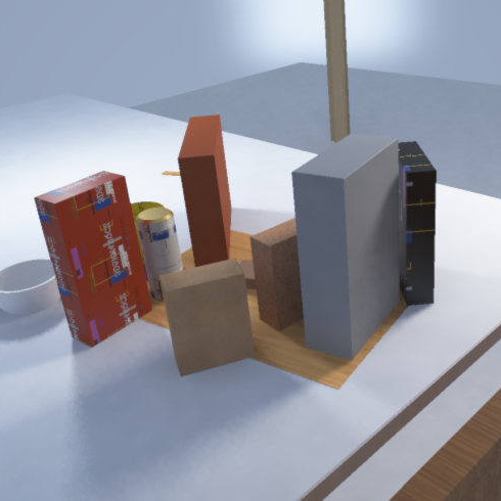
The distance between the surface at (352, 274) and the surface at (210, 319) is 18.0 cm.
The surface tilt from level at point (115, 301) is 90°.
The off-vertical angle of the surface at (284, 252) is 0°.
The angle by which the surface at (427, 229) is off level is 90°.
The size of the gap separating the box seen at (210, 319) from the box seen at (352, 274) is 6.7 cm.
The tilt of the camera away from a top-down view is 63°.
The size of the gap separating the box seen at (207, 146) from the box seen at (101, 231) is 12.6 cm.
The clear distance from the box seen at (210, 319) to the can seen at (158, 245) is 14.1 cm.
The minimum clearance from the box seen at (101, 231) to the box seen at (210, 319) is 11.4 cm.
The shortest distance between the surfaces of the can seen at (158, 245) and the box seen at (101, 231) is 2.0 cm.
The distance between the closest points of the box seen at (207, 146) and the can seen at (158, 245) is 5.7 cm.
